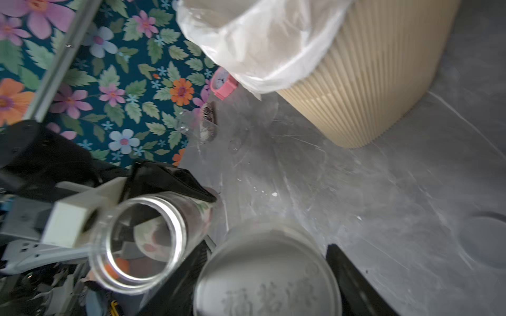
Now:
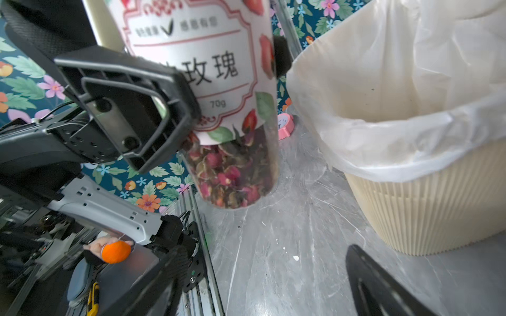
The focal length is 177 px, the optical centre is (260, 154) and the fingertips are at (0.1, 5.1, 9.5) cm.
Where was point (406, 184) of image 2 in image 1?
[318, 79]
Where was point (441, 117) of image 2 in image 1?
out of view
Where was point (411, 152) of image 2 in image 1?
[296, 36]
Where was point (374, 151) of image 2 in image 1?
[261, 50]
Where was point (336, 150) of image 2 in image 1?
[234, 69]
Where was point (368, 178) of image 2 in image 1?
[280, 88]
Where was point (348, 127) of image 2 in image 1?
[225, 34]
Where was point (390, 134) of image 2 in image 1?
[261, 20]
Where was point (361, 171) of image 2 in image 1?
[270, 82]
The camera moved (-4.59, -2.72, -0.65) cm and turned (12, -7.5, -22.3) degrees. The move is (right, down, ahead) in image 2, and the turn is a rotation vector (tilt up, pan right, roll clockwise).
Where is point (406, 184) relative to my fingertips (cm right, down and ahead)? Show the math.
In image 1: (318, 79)
Lens distortion: small
Without the rotation = (318, 79) rotated by (-12, 7.5, 22.3) degrees = (359, 147)
Shift in x = 359 - 406 = -47 px
Pixels from centre = 359 - 260 = 99 px
Depth = (focal length × move right - pixels from centre × move ahead) / shift = (177 × (-4.59) - 99 × (-0.65)) / (-47) = (-812.43 - (-64.35)) / (-47) = -748.08 / (-47) = 15.9 cm
Right of the camera = (x - centre x) × depth / focal length = (406 - 260) × 15.9 / 177 = 13.1 cm
Down from the camera = (y - centre y) × depth / focal length = (184 - 154) × 15.9 / 177 = 2.7 cm
Offset = (right, down, depth) - fingertips = (13.1, 2.7, 15.9) - (0.1, 5.1, 9.5) = (13.0, -2.4, 6.4) cm
Would the fingertips close on that exact spot? no
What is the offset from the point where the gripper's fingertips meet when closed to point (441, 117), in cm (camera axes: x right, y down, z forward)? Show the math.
In image 1: out of view, so can't triangulate
Depth ≈ 9.8 cm
Right of the camera ≈ 10.0 cm
Down from the camera ≈ -1.9 cm
Offset = (right, down, depth) - fingertips = (10.0, -1.9, 9.8) - (0.1, 5.1, 9.5) = (9.9, -7.0, 0.3) cm
Would the fingertips close on that exact spot? no
